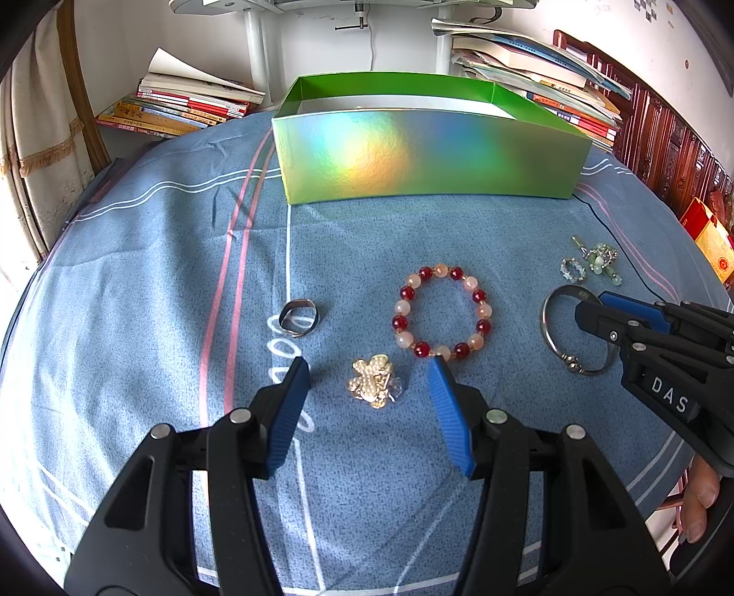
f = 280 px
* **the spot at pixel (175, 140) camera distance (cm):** 34
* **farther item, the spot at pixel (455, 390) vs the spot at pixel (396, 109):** spot at pixel (396, 109)
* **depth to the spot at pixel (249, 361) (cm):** 13
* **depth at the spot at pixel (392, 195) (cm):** 21
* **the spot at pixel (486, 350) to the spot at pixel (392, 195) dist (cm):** 14
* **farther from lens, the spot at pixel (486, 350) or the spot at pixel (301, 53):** spot at pixel (301, 53)
